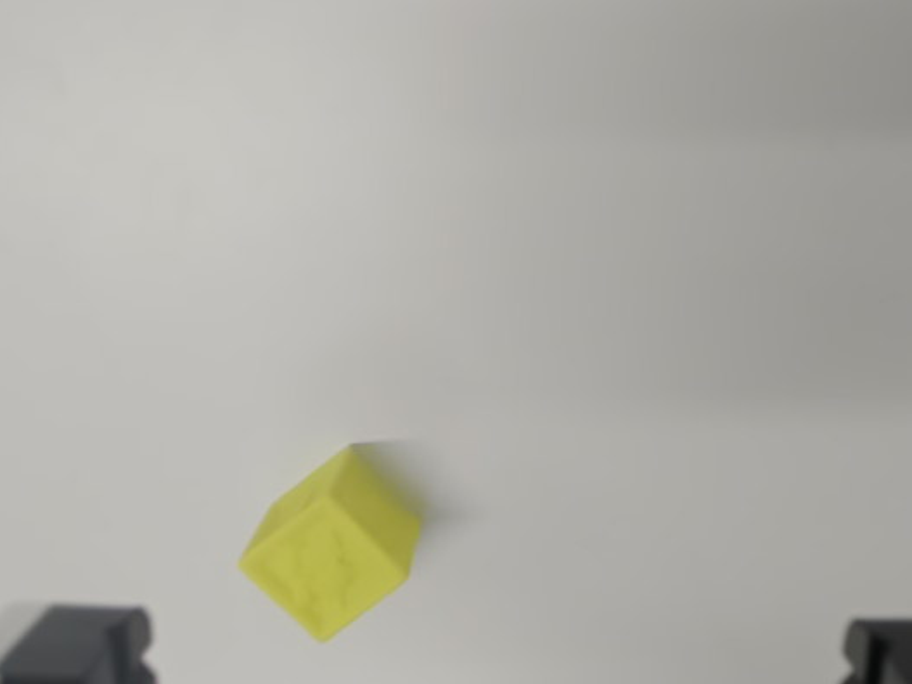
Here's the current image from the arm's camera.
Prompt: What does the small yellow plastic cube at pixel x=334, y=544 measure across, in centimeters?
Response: It measures about 8.2 cm.

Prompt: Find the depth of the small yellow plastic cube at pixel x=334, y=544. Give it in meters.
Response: 0.383 m from the camera.

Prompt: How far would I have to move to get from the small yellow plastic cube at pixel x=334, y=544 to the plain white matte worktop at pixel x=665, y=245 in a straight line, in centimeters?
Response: It comes to 19.5 cm.

